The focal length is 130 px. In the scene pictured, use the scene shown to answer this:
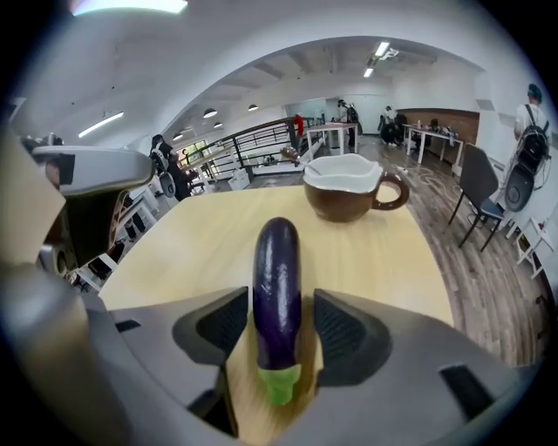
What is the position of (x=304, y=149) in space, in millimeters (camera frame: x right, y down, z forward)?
(583, -1852, 2971)

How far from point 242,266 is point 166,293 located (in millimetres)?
136

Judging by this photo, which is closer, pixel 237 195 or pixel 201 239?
pixel 201 239

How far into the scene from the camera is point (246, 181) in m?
2.482

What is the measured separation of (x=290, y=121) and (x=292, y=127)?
0.116 metres

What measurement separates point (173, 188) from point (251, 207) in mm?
2714

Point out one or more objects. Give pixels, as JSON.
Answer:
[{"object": "cup", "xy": [349, 192]}, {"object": "eggplant", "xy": [277, 287]}]

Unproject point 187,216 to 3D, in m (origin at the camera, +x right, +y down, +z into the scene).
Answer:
(-0.239, -0.019, 0.291)

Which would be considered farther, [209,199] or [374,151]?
[374,151]

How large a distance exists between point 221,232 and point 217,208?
8.5 cm

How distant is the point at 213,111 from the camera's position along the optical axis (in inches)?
137.47

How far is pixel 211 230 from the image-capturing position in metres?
0.225

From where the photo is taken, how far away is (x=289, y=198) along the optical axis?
0.235 meters

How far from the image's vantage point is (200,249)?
0.196 meters

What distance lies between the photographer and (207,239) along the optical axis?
0.692 feet

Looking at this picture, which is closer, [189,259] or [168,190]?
[189,259]

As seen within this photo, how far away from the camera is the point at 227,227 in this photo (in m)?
0.219

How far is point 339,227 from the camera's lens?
16.6 cm
